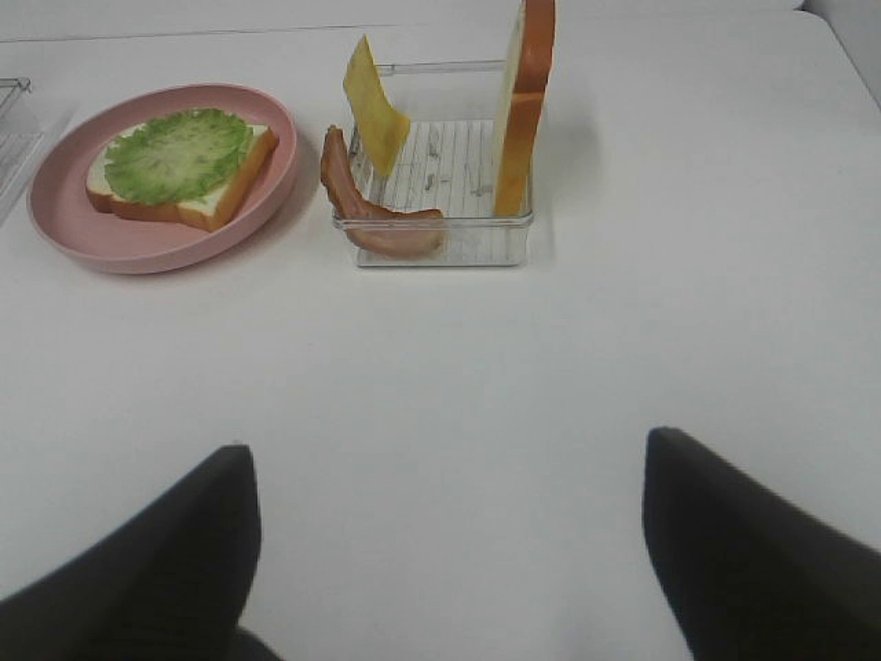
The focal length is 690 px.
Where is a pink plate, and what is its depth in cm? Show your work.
Location: (112, 244)
Endpoints: (35, 223), (295, 136)
Size in the image = √((295 − 35)² + (223 − 136)²) = 274 px
True size ≈ 19.6 cm
Distance from the camera = focal length × true size / size in the image = 690 × 19.6 / 274 = 49.4 cm
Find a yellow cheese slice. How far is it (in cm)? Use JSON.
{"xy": [383, 130], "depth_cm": 54.3}
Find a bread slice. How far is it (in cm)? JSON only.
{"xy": [207, 214], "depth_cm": 49.0}
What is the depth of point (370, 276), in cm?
47.6
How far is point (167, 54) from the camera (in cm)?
67.5
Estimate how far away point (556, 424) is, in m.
0.392
